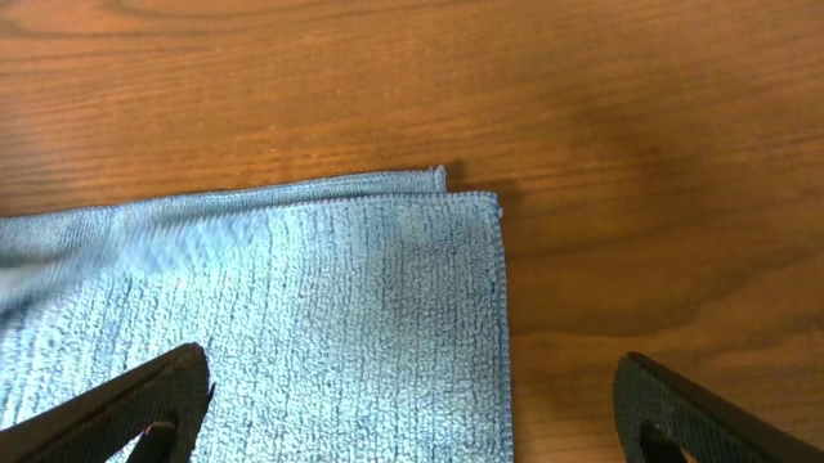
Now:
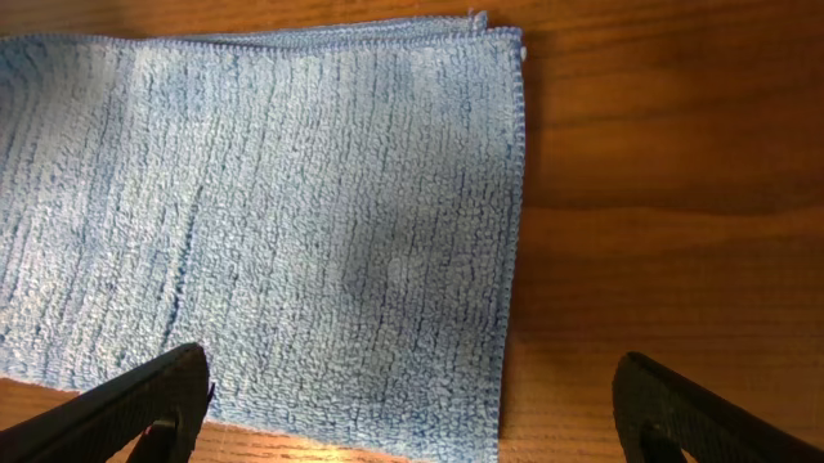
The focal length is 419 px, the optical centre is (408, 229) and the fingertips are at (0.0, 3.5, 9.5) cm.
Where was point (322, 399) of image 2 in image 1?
out of view
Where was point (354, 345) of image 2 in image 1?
out of view
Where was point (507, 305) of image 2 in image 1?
[510, 425]
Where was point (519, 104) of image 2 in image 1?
[499, 250]
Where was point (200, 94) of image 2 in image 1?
[203, 251]
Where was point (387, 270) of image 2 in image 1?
[396, 402]
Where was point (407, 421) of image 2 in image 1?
out of view
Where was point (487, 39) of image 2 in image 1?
[467, 199]
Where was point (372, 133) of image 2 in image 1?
[370, 276]
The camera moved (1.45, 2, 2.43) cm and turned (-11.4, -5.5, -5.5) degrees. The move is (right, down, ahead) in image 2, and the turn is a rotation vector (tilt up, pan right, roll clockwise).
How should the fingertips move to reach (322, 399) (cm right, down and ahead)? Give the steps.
In image 1: out of view, so can't triangulate
Depth: about 14.9 cm
Right of the camera = (x - centre x) * depth / focal length = (322 - 408) * 14.9 / 419 = -3.1 cm
Down from the camera = (y - centre y) * depth / focal length = (399 - 229) * 14.9 / 419 = 6.0 cm
Offset = (right, down, depth) - fingertips = (-3.1, 6.0, 14.9) - (0.0, 3.5, 9.5) = (-3.1, 2.5, 5.4) cm
Between the fingers? no
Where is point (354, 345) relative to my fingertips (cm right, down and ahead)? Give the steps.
In image 1: out of view, so can't triangulate
Depth: about 15.1 cm
Right of the camera = (x - centre x) * depth / focal length = (354 - 408) * 15.1 / 419 = -1.9 cm
Down from the camera = (y - centre y) * depth / focal length = (345 - 229) * 15.1 / 419 = 4.2 cm
Offset = (right, down, depth) - fingertips = (-1.9, 4.2, 15.1) - (0.0, 3.5, 9.5) = (-1.9, 0.7, 5.6) cm
Between the fingers? no
